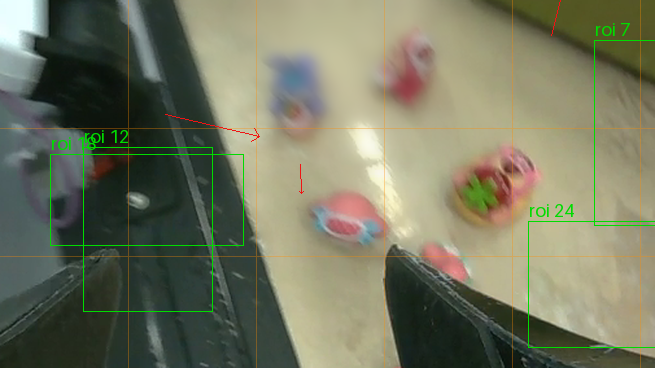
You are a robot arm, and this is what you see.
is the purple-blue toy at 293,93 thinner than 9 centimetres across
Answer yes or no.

Yes

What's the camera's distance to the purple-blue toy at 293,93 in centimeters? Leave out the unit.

40.7

